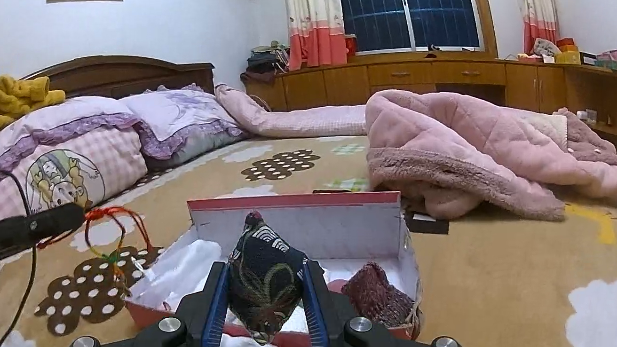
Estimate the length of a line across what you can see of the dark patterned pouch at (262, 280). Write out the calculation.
Actual span ~ 3.4 cm
Endpoints: (231, 252), (294, 309)
Span in the image = sqrt((294 - 231)**2 + (309 - 252)**2) = 85 px
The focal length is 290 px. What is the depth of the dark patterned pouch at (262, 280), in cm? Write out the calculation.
Depth = focal length * actual span / span in the image = 290 * 3.4 / 85 = 11.6 cm
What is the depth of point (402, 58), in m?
2.00
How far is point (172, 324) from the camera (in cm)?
7.7
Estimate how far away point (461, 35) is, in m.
1.94
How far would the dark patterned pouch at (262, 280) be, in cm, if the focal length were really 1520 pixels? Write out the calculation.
Depth = focal length * actual span / span in the image = 1520 * 3.4 / 85 = 60.8 cm
